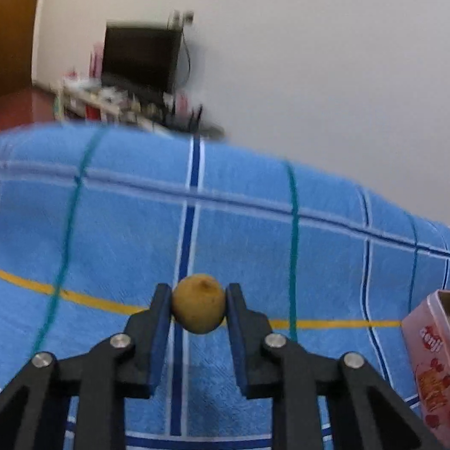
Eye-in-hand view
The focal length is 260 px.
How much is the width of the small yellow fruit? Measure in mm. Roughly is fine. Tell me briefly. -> Something like 23 millimeters.
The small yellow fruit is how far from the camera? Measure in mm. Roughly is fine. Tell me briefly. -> Close to 105 millimeters.
